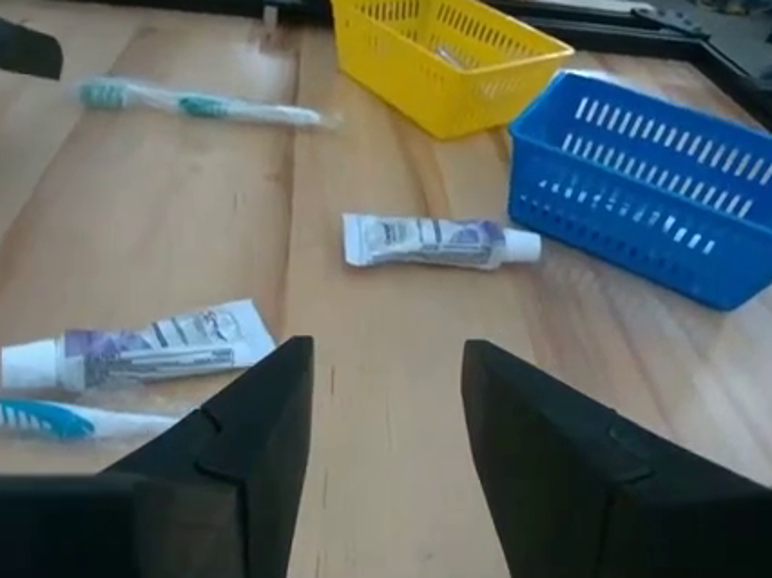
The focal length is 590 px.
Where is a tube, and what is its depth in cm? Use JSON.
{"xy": [477, 245], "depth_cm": 29.2}
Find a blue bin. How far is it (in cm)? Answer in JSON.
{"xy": [742, 225], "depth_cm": 26.3}
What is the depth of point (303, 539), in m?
0.192
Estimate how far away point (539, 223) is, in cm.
32.6
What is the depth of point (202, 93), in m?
0.412
